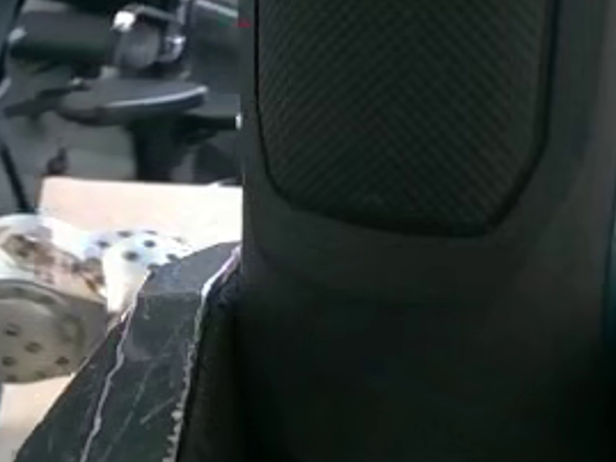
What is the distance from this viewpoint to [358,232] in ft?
0.224

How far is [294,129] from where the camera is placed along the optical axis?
2.67 inches

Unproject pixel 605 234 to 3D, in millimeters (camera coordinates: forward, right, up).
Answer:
(69, 23, 0)

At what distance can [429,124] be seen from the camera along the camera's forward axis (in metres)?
0.064

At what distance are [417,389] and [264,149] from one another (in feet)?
0.075

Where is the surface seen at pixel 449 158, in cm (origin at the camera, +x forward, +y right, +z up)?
(6.4, 1.0, 0.5)

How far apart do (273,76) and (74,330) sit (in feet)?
1.039

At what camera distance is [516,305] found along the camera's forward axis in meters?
0.069

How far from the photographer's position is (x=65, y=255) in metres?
0.373

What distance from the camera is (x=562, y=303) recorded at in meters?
0.070

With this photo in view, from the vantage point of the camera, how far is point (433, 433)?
0.074 meters

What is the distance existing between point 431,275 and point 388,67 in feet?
0.053

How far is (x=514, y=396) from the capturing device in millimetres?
73

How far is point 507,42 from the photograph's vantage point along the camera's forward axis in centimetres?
6.1

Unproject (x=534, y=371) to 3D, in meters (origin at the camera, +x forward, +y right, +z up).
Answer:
(0.072, 0.018, -0.011)

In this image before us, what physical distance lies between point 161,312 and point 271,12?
0.096 ft
